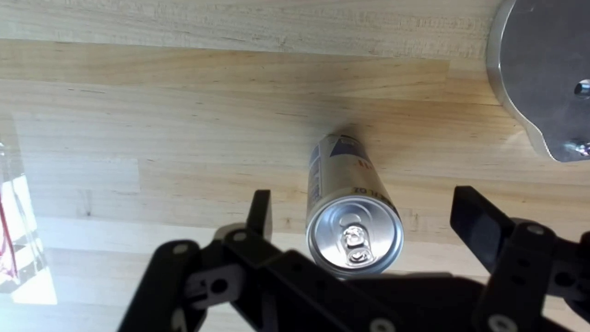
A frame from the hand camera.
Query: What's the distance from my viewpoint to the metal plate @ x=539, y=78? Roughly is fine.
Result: 26 centimetres
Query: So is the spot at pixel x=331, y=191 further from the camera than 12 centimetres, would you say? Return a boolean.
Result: true
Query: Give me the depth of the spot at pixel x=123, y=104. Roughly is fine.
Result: 30 centimetres
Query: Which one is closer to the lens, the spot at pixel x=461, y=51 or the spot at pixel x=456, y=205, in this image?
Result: the spot at pixel x=456, y=205
